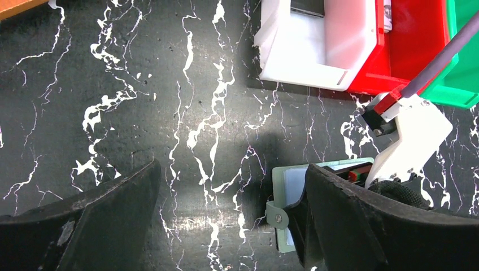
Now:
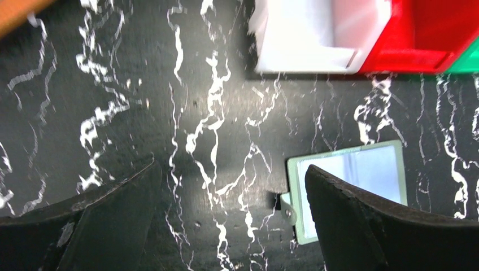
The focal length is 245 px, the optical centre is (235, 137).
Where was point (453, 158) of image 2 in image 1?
[421, 178]
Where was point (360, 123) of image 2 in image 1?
[345, 138]
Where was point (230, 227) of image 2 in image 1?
[222, 226]
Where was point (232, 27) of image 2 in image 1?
[239, 38]
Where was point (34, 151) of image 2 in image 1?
[32, 129]
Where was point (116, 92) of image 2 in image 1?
[125, 82]
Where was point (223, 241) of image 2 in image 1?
[215, 240]
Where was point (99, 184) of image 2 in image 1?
[96, 171]
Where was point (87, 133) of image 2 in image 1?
[90, 118]
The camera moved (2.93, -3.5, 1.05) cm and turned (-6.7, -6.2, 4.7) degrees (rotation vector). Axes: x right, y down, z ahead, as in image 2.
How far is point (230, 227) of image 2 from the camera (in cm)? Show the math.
Same point in image 1: (222, 226)
Lens distortion: small
Without the rotation = (222, 226) rotated by (6.7, 6.2, -4.7) degrees = (254, 195)
Shift in y = 195 - 227 = -32 px
Pixels from centre = 195 - 137 = 58 px
Depth = (focal length * move down - pixels from centre * move ahead) / shift = (245 * (-3.5) - 58 * 1.05) / (-32) = (-857.5 - 60.9) / (-32) = -918.4 / (-32) = 28.7 cm
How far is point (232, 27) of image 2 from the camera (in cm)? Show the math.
Same point in image 1: (239, 38)
Lens distortion: small
Without the rotation = (239, 38) rotated by (6.7, 6.2, -4.7) degrees = (257, 1)
Shift in y = 1 - 27 = -26 px
Pixels from centre = 1 - 137 = -136 px
Depth = (focal length * move down - pixels from centre * move ahead) / shift = (245 * (-3.5) - (-136) * 1.05) / (-26) = (-857.5 - (-142.8)) / (-26) = -714.7 / (-26) = 27.5 cm
